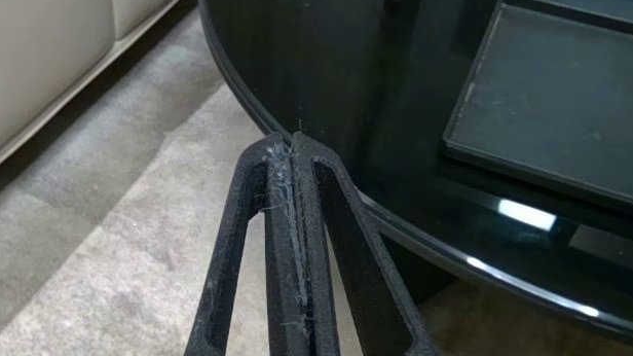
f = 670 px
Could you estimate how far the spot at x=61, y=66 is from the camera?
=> Approximately 1021 millimetres.
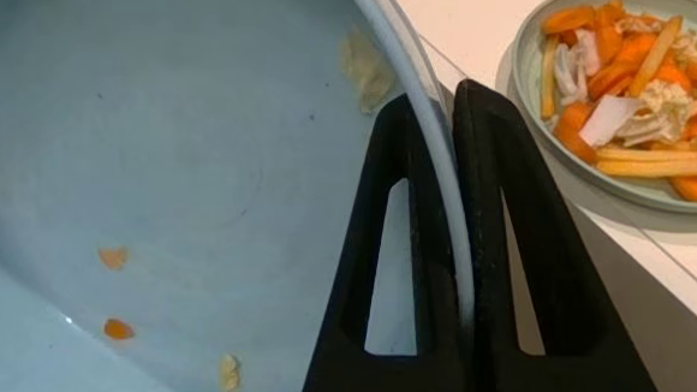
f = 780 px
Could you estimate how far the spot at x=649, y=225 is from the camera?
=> Approximately 461 millimetres.
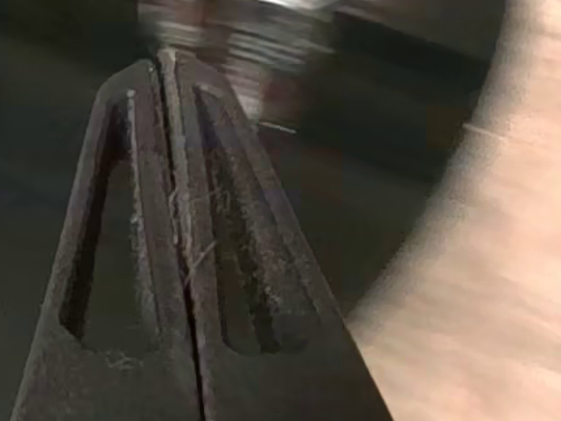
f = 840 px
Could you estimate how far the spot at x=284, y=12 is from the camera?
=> Approximately 456 millimetres.
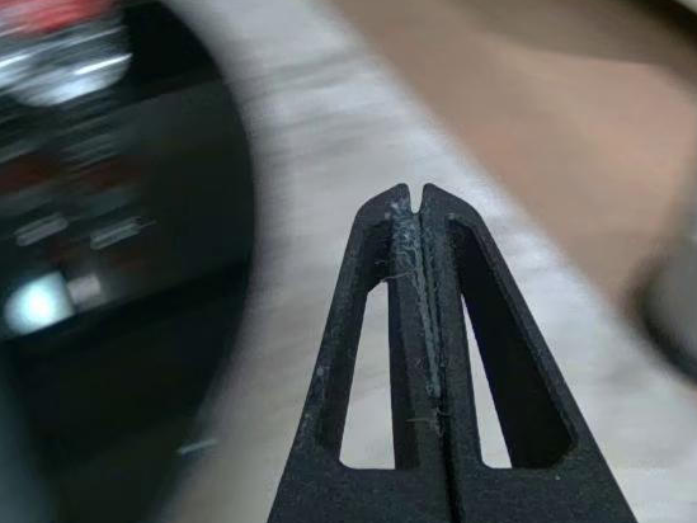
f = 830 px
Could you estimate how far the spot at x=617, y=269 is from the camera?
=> Approximately 1125 millimetres.
